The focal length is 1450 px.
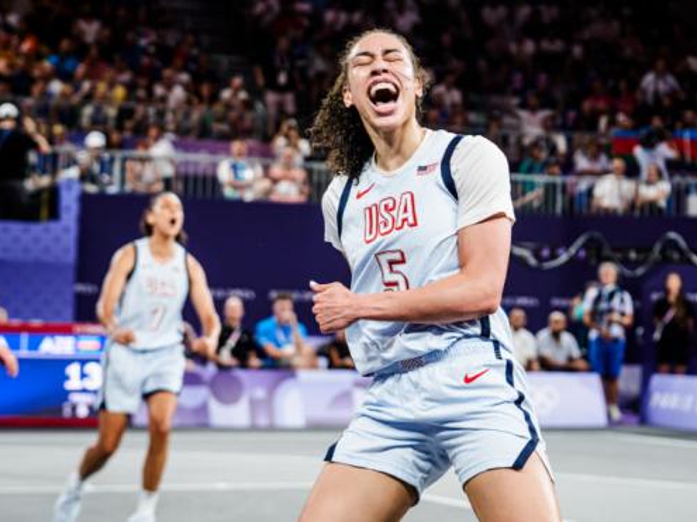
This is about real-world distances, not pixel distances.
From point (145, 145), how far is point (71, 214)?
1.52 meters

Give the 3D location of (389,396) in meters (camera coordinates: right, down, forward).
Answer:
(0.13, 0.44, 4.67)

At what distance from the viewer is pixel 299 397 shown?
59.7 feet

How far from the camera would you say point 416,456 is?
464cm

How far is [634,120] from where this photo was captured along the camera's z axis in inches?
994

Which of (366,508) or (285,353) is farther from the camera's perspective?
(285,353)

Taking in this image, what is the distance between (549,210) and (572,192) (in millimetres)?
445

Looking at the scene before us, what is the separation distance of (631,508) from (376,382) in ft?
20.1

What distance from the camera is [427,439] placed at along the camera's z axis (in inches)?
182

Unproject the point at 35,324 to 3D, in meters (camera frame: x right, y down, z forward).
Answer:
(-3.69, 0.75, 17.25)

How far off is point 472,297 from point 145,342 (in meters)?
5.35

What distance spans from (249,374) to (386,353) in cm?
1351

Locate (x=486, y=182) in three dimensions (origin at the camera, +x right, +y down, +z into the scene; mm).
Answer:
(437, -250, 4582)

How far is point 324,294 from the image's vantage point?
4462 mm

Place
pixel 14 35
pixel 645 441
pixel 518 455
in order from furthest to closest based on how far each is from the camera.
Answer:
pixel 14 35 → pixel 645 441 → pixel 518 455

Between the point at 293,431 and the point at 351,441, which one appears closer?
the point at 351,441

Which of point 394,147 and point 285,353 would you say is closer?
point 394,147

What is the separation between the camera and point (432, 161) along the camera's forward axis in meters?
4.70

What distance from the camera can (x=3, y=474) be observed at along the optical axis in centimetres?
1235

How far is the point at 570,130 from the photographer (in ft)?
83.5

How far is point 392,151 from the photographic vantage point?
482 cm

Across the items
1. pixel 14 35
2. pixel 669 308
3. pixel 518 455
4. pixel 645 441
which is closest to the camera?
pixel 518 455

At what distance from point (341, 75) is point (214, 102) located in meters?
19.5
